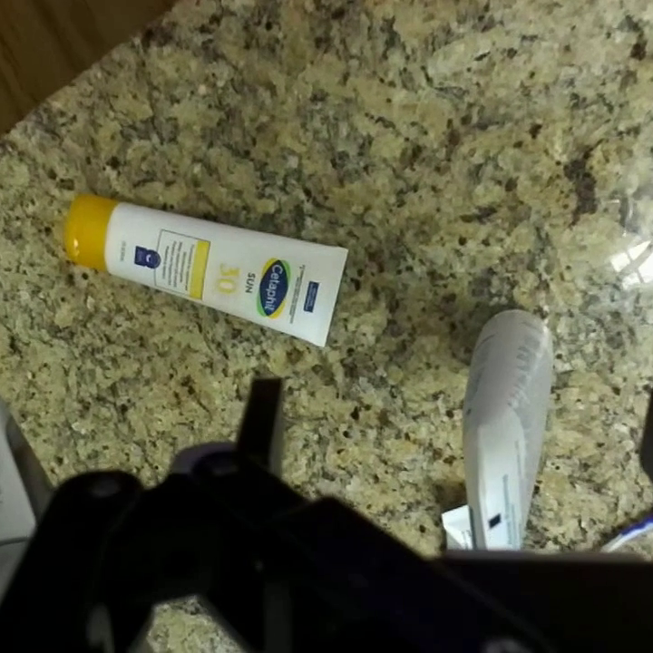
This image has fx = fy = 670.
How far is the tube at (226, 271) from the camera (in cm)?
38.7
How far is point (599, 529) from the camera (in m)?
0.375
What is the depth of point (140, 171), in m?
0.396
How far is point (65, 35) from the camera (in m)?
1.316
